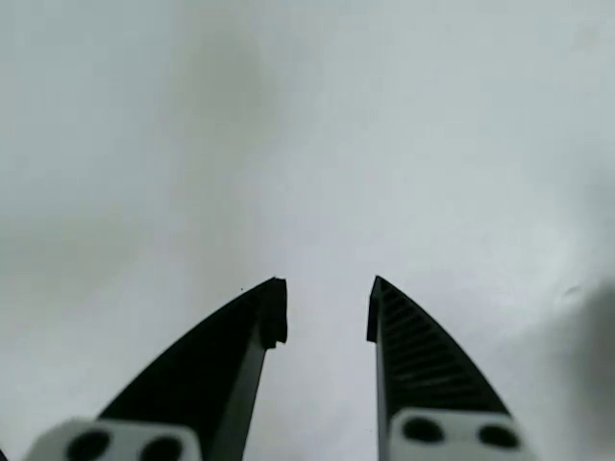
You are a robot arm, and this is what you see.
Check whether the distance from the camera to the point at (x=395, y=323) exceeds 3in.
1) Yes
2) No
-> 1)
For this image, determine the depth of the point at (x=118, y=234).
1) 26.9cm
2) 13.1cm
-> 1)
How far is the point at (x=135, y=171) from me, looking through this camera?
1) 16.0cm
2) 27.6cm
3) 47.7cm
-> 2)
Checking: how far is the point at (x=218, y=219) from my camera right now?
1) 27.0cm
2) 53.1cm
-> 1)
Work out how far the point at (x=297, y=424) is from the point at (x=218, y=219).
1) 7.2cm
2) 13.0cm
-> 2)
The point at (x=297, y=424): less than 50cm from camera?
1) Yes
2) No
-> 1)
